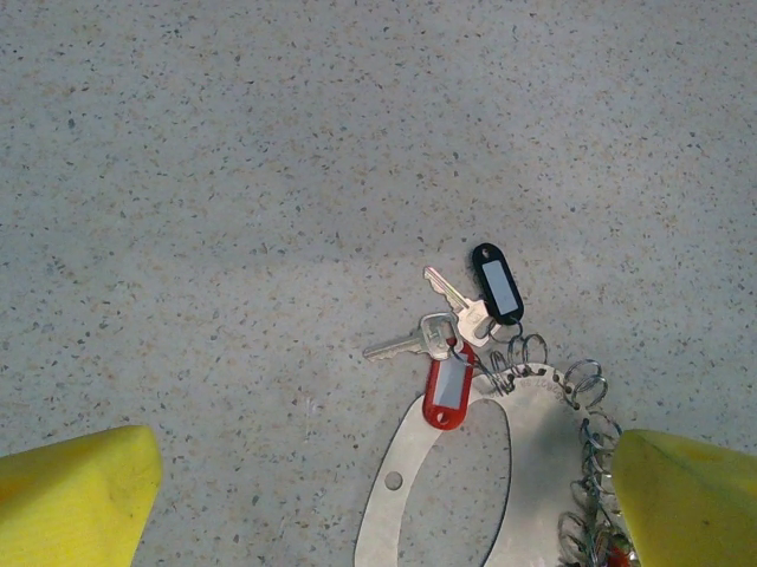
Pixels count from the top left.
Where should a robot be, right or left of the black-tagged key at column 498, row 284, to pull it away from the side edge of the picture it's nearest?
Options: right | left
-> left
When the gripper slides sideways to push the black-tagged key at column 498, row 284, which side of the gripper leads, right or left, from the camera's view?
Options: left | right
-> right
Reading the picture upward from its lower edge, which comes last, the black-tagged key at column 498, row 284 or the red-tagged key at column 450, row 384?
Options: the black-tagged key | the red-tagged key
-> the black-tagged key
